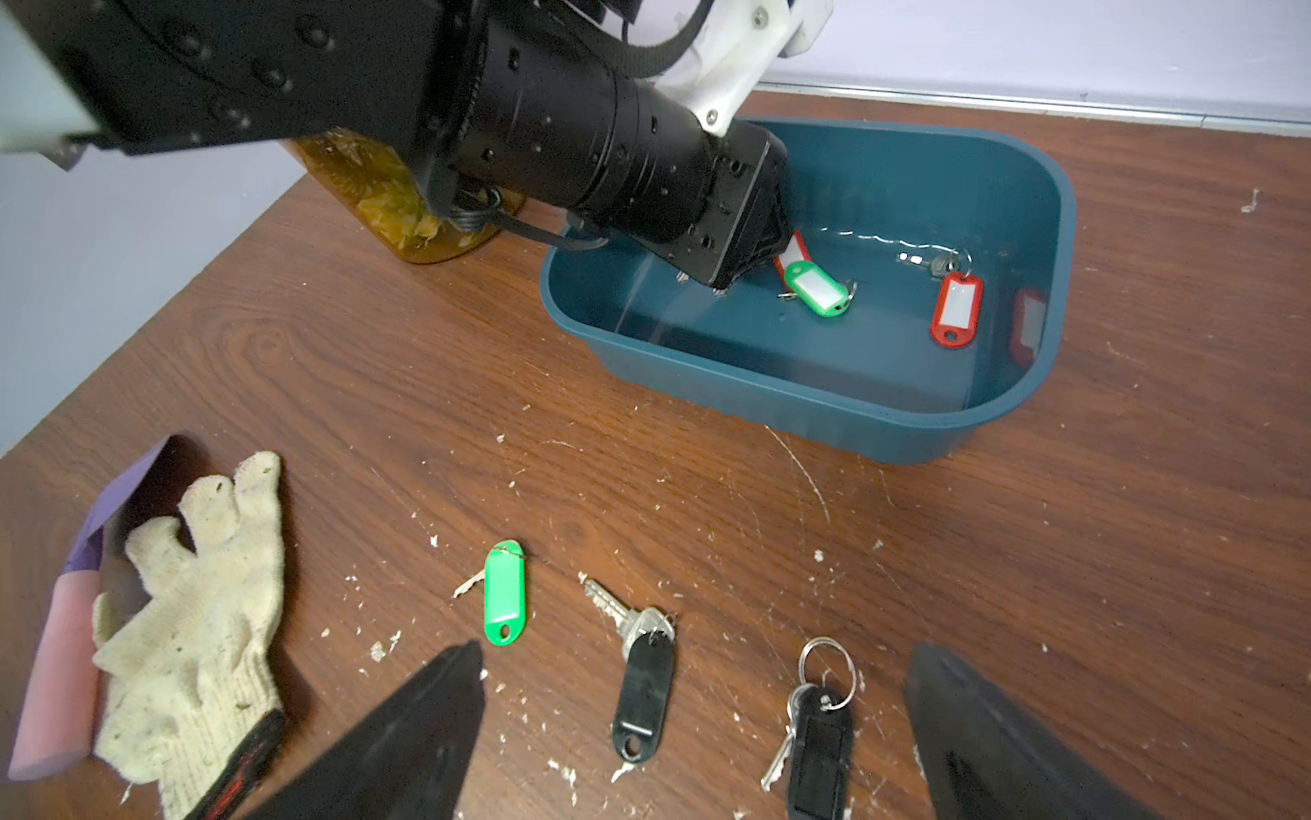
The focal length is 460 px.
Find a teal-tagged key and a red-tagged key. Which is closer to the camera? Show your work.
Teal-tagged key: pixel (808, 280), depth ~ 28.8 cm
Red-tagged key: pixel (953, 329), depth ~ 25.7 cm
Depths: 25.7 < 28.8
Closer to the camera: red-tagged key
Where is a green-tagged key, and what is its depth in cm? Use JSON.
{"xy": [502, 582], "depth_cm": 25.2}
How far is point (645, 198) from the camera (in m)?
0.20
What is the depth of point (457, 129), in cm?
14.5
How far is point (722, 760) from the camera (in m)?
0.20
